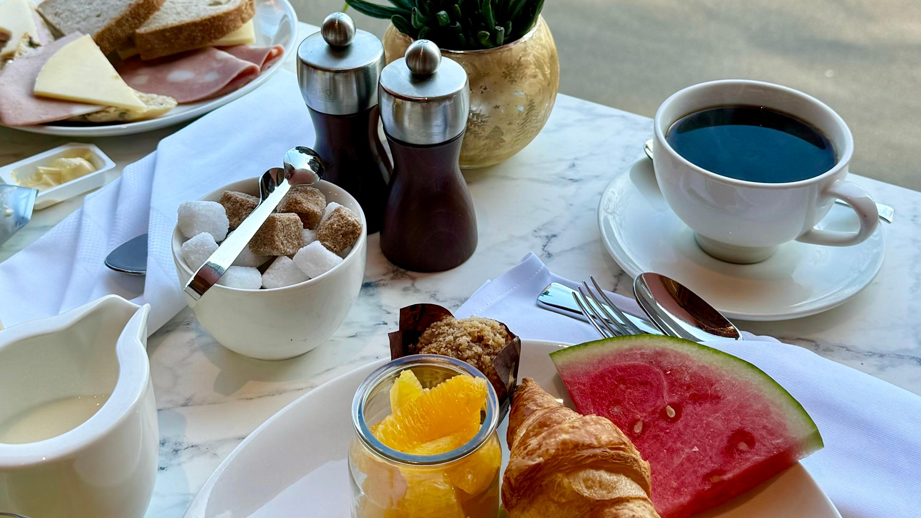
the white saucer near <732, 283> real-world length ... 5.6 inches
distance from camera to the plate of cold cuts near <115, 48> ... 38.1 inches
range the white folded napkin near <864, 448> to the white saucer near <732, 283> ... 5.2 inches
